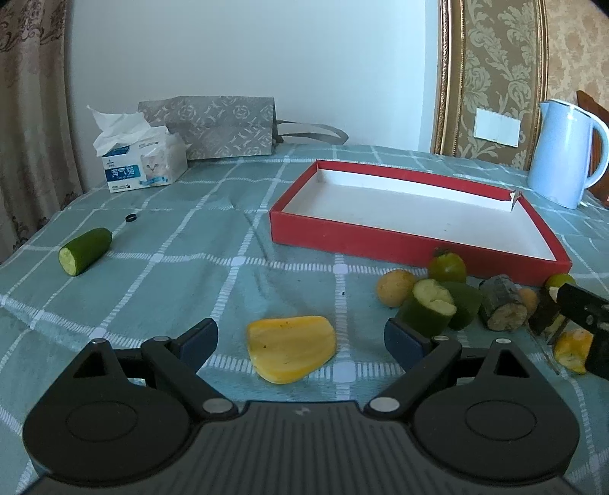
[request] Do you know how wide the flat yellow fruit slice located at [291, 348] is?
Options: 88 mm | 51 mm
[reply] 51 mm
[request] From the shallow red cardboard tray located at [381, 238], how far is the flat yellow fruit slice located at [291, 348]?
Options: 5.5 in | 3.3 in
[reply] 5.5 in
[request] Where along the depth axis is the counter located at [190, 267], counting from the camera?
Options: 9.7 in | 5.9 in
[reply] 9.7 in
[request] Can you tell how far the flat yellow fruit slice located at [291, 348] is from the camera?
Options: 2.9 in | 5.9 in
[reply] 5.9 in
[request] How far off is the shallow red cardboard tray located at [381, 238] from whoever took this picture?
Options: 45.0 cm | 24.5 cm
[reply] 24.5 cm
